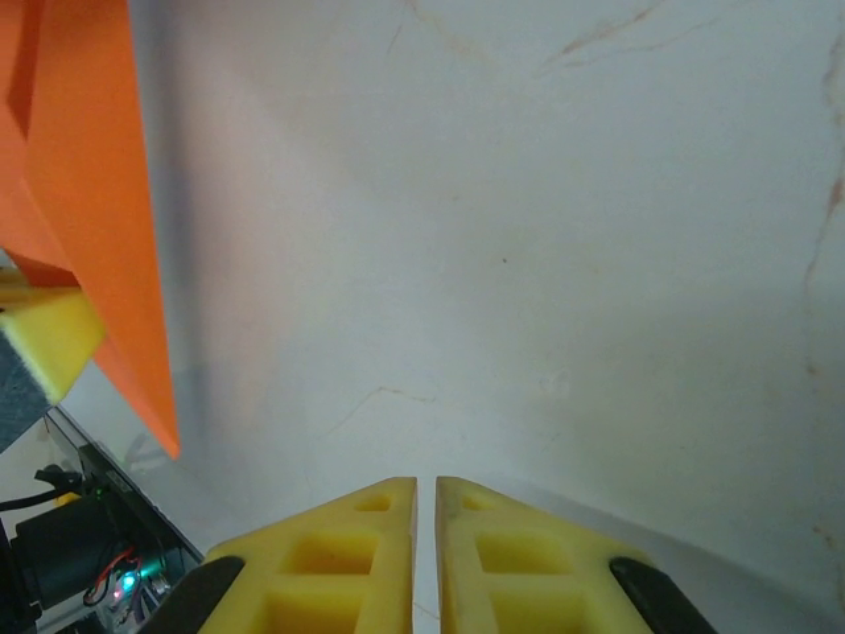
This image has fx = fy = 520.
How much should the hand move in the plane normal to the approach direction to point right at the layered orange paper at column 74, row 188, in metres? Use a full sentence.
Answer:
To line the gripper up with the layered orange paper at column 74, row 188 in its own frame, it should move 0.110 metres left and 0.036 metres up.
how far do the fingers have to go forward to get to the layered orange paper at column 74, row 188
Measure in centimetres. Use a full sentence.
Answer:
Along the gripper's pointing direction, the layered orange paper at column 74, row 188 lies ahead of the fingertips by 9.2 centimetres.
